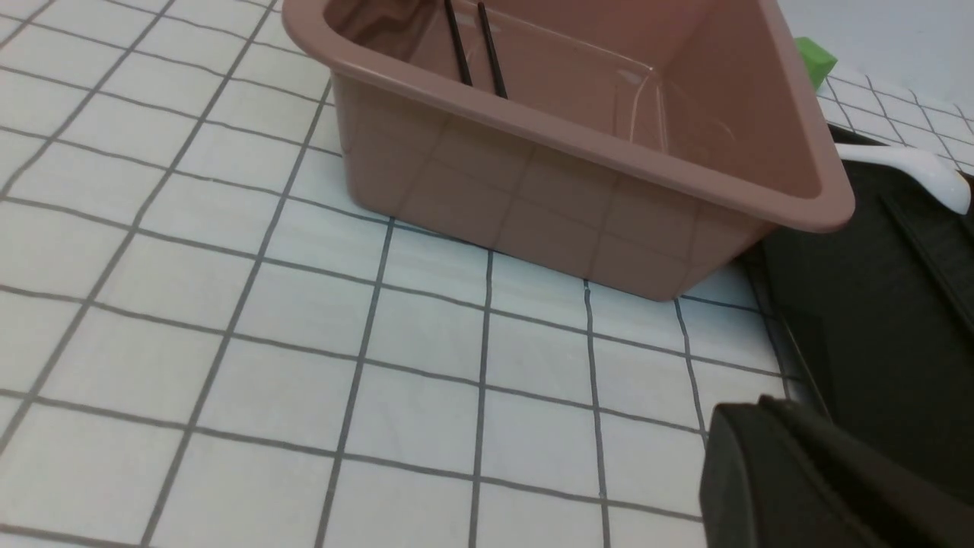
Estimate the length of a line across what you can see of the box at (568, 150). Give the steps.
Actual span ≈ 21.0 cm
Opposite edges: (342, 150), (836, 150)
Apparent span = 836 - 342 = 494 px
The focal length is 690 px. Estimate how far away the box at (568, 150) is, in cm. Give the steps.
Distance from the camera = focal length × actual span / apparent span = 690 × 21.0 / 494 = 29.3 cm
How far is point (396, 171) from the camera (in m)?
0.283
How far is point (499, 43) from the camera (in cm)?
46.3
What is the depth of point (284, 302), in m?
0.264
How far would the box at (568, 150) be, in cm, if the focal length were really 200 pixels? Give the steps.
Distance from the camera = focal length × actual span / apparent span = 200 × 21.0 / 494 = 8.5 cm
